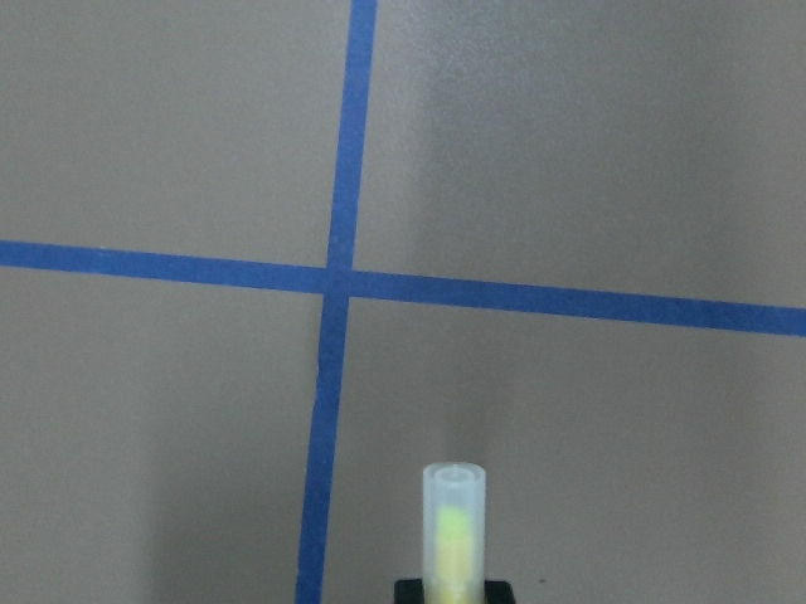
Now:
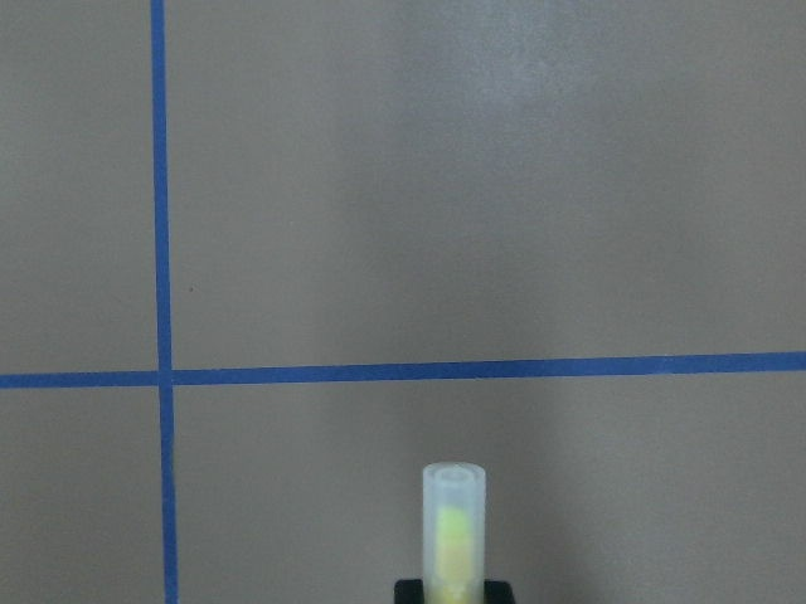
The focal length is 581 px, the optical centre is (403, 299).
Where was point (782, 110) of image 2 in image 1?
out of view
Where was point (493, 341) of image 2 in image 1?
out of view
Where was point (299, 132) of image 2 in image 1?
out of view
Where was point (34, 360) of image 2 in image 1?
out of view
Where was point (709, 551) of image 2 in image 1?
[125, 529]
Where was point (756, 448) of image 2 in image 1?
[203, 392]
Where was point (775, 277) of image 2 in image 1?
[261, 159]
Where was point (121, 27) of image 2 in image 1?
out of view
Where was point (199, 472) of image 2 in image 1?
out of view
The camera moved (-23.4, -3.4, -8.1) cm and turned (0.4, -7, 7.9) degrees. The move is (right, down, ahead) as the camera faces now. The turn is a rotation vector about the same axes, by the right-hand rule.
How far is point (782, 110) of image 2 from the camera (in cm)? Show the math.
Match in image 1: out of view, so can't triangulate
Depth: about 31.2 cm
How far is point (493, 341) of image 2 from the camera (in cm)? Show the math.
Match in image 1: out of view, so can't triangulate
Depth: about 34.1 cm
